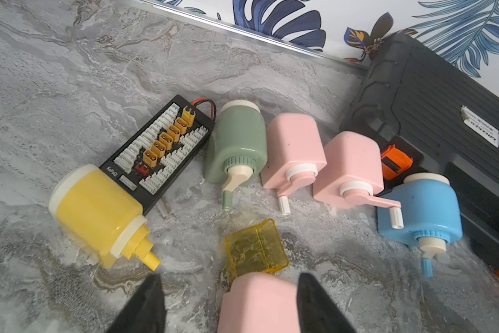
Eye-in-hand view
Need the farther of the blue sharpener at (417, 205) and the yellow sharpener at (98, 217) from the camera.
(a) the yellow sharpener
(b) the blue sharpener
b
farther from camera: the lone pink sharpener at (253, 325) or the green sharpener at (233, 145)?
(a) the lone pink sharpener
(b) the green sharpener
b
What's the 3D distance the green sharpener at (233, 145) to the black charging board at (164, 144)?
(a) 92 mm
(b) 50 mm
a
